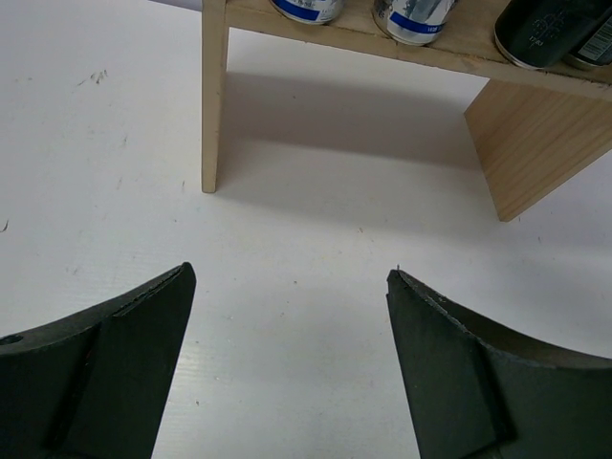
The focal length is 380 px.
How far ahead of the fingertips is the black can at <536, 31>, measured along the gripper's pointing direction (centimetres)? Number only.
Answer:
19
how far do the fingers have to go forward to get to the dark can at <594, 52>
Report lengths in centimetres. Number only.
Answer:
21
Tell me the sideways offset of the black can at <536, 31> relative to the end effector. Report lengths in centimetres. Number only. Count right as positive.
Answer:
17
